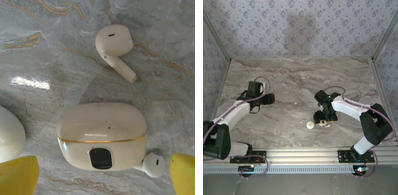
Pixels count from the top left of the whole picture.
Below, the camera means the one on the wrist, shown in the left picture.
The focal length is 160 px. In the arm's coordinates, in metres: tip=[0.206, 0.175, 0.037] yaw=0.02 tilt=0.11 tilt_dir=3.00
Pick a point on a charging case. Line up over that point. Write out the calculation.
Charging case: pixel (101, 134)
Going straight down, the gripper lands at: (104, 160)
Offset right in the picture ≈ -0.001 m
Offset up in the picture ≈ 0.019 m
Picture right, in the arm's axes = (cos(yaw), sin(yaw)) = (cos(0.02), sin(0.02)) = (1.000, 0.020)
Picture up, in the arm's axes = (-sin(yaw), cos(yaw)) = (-0.020, 1.000)
Move = offset right · picture right + offset up · picture up = -0.001 · (1.000, 0.020) + 0.019 · (-0.020, 1.000) = (-0.001, 0.019) m
Goal = tip + move = (0.206, 0.175) + (-0.001, 0.019) = (0.205, 0.194) m
Length of the move = √((-0.001)² + 0.019²) = 0.019 m
Lined up before moving (within 0.02 m)? 0.019 < 0.02, so yes
